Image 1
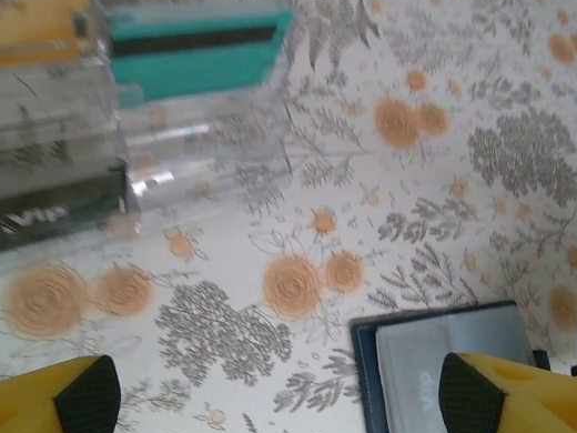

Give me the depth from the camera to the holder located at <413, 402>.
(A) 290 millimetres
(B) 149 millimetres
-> (A) 290 millimetres
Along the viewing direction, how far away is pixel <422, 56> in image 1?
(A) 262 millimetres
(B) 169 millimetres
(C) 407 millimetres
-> (C) 407 millimetres
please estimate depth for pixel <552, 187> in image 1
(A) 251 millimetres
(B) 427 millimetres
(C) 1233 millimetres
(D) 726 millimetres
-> (B) 427 millimetres
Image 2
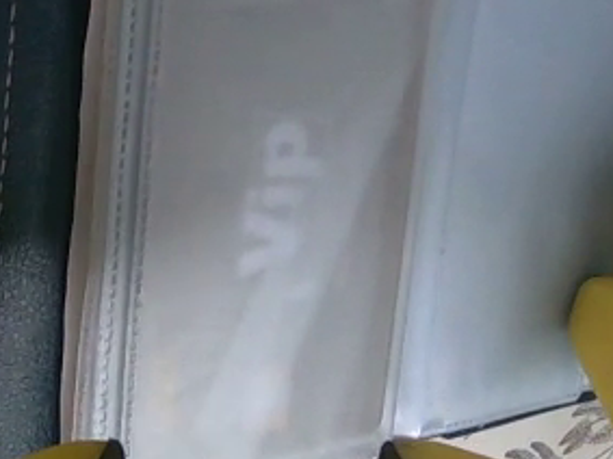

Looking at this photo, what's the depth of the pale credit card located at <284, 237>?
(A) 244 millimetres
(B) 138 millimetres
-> (B) 138 millimetres
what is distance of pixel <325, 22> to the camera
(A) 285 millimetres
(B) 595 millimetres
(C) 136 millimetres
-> (C) 136 millimetres
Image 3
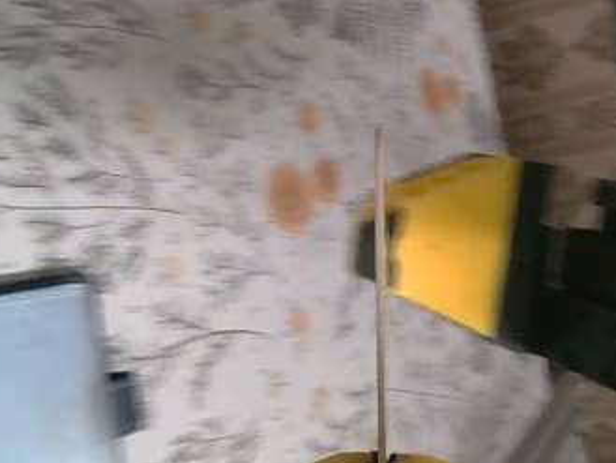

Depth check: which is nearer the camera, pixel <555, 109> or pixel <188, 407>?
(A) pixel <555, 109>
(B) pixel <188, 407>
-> (B) pixel <188, 407>
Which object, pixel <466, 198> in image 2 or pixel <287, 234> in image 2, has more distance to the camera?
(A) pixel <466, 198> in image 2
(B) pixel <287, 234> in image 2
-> (A) pixel <466, 198> in image 2
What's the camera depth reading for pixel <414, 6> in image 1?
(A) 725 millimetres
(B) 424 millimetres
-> (B) 424 millimetres
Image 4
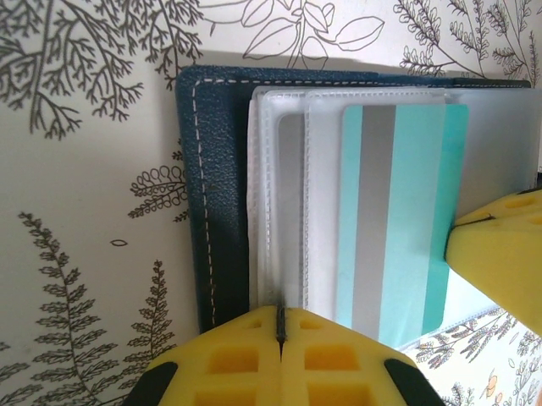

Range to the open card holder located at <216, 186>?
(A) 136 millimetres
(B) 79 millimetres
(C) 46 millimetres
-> (B) 79 millimetres
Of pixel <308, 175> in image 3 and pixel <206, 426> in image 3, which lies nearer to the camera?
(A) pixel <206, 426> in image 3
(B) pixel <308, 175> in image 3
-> (A) pixel <206, 426> in image 3
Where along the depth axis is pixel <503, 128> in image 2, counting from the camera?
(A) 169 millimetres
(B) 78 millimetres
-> (A) 169 millimetres
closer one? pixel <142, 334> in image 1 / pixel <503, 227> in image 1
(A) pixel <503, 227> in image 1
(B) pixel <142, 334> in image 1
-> (B) pixel <142, 334> in image 1
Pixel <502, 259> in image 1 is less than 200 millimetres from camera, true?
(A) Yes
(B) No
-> (B) No
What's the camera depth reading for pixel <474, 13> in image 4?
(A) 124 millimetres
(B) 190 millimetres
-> (A) 124 millimetres
